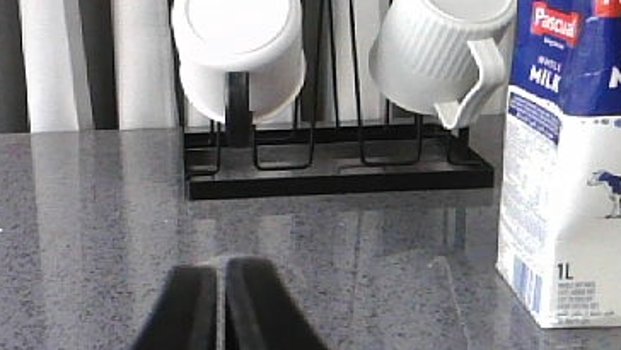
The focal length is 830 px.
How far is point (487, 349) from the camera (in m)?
0.393
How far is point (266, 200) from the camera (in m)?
0.587
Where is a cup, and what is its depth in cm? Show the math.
Pixel: (434, 60)
Endpoints: (391, 7), (501, 56)
Apparent size = sqrt((501 - 391)**2 + (56 - 7)**2) = 120 px
Real size ~ 8.2 cm
Depth = focal length * real size / apparent size = 830 * 8.2 / 120 = 56.7 cm
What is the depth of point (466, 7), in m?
0.538
